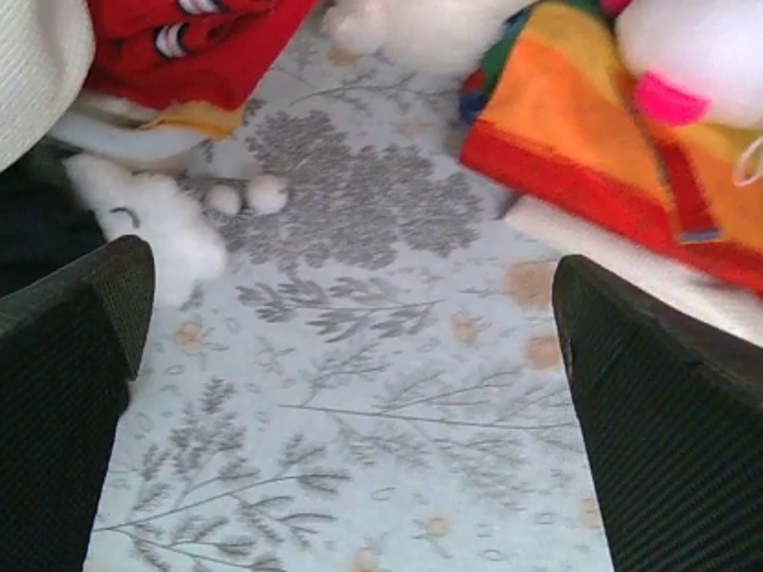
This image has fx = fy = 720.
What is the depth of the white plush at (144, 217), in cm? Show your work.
Physical span ~ 3.5 cm
Edge pixels: (121, 235), (181, 189)
Apparent span = sqrt((181 - 121)**2 + (235 - 189)**2) = 76 px
Depth = focal length * physical span / apparent span = 720 * 3.5 / 76 = 33.2 cm
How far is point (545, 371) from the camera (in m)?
0.37
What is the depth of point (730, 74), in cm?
36.9
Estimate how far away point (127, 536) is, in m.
0.31
